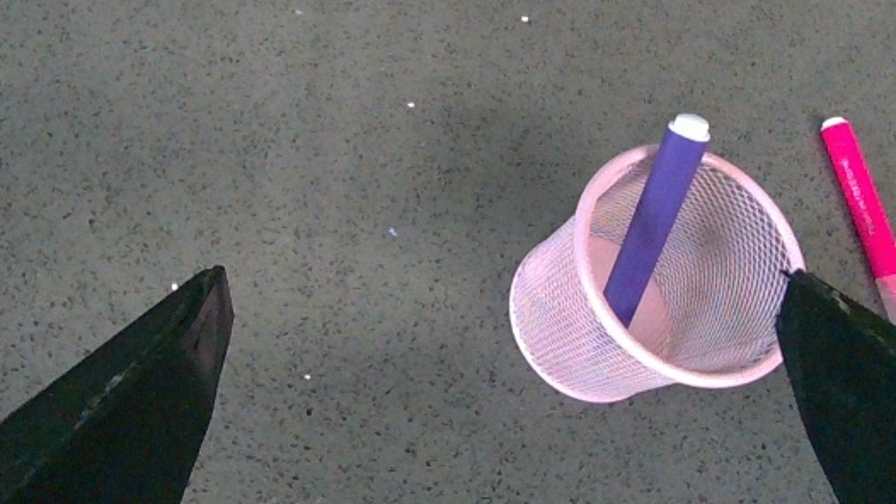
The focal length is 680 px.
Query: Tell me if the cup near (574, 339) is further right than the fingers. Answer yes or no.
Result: yes
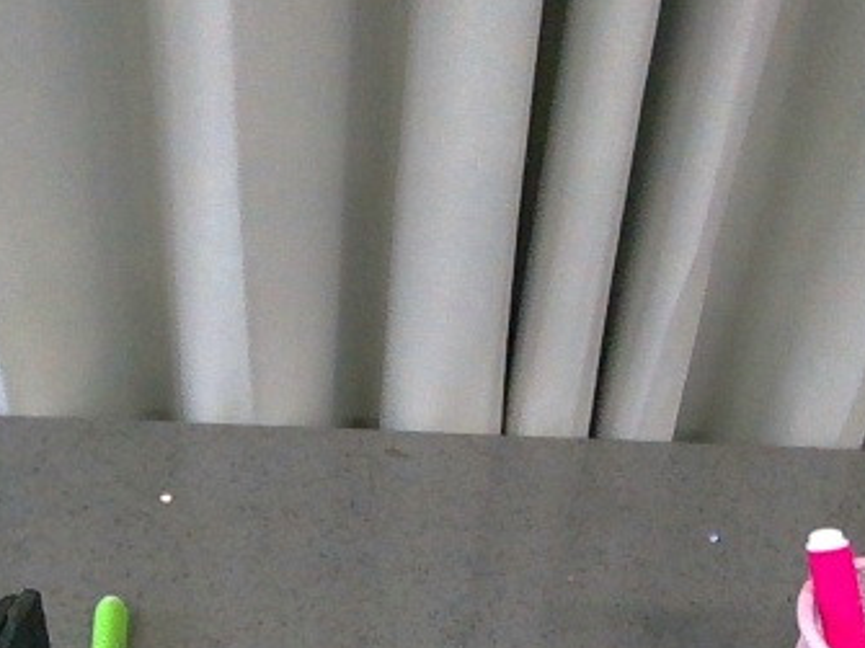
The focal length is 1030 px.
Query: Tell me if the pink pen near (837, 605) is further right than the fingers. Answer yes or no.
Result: yes
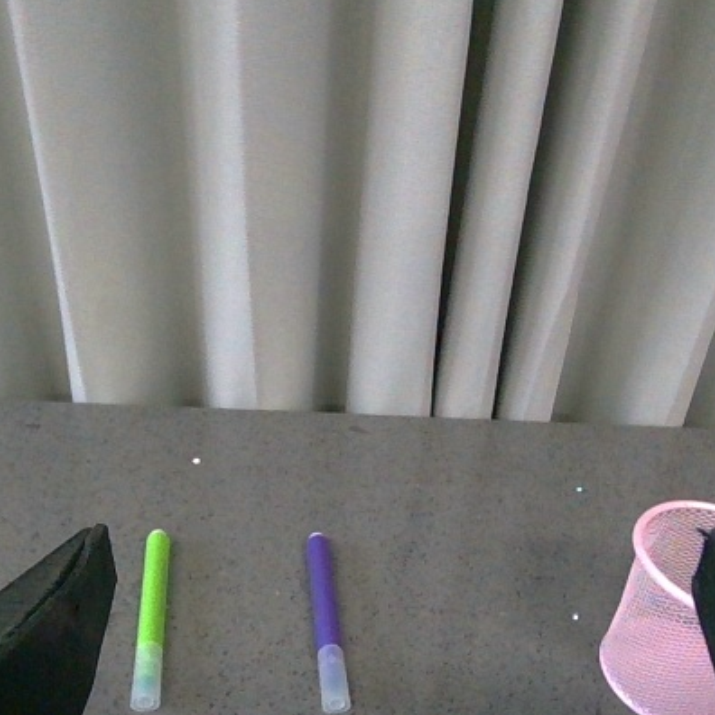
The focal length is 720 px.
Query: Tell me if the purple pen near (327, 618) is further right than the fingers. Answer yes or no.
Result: no
